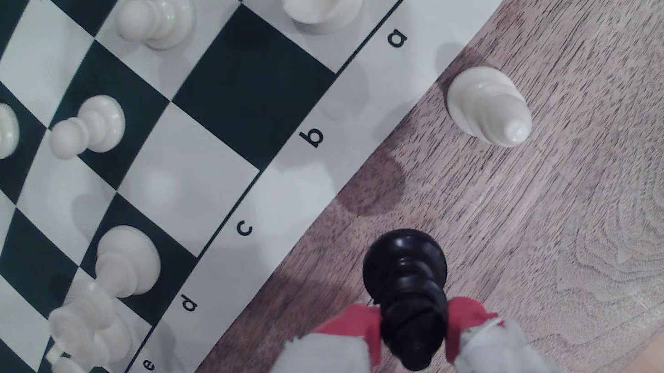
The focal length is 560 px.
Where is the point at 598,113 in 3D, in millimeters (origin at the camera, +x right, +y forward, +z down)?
(81, 154, -23)

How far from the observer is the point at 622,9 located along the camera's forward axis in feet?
0.472

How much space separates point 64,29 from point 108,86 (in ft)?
0.095

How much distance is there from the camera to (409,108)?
0.157m

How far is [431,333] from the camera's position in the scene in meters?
0.108

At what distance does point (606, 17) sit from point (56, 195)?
0.631 ft

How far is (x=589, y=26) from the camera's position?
0.147 metres

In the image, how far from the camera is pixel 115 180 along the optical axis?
0.564ft

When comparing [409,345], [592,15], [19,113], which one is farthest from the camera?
[19,113]

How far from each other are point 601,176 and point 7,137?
20.4cm

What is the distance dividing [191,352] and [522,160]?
13.1cm

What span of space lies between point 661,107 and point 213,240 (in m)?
0.151

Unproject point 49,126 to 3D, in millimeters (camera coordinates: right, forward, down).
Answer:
(-101, 169, -22)

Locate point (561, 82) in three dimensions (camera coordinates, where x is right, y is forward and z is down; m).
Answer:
(0.067, 0.153, -0.032)

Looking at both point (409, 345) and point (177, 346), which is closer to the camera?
point (409, 345)

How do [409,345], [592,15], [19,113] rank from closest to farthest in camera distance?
[409,345], [592,15], [19,113]

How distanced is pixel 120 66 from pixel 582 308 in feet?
0.570

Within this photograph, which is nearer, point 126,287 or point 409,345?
point 409,345

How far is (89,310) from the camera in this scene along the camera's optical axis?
13.8 cm

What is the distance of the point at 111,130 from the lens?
0.527 ft

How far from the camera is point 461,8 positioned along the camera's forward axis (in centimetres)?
14.8

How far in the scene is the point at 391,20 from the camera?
0.496 ft

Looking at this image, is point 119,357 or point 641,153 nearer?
point 641,153
